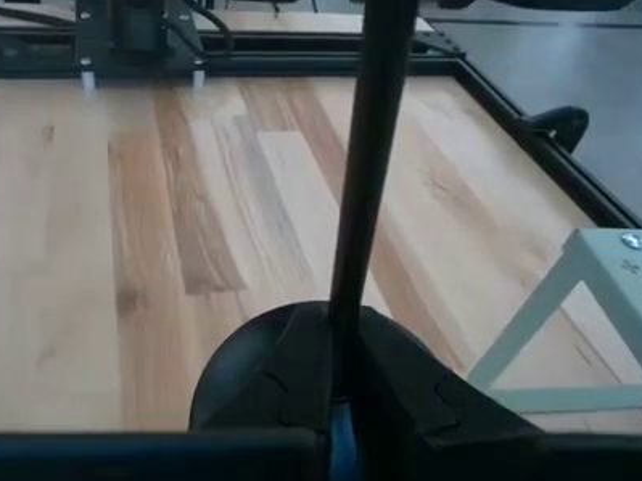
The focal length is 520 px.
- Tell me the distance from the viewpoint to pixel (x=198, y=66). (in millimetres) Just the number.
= 523
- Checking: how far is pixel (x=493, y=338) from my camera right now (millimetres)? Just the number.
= 357
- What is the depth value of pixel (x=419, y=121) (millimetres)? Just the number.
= 557
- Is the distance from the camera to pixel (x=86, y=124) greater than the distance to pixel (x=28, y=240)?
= yes
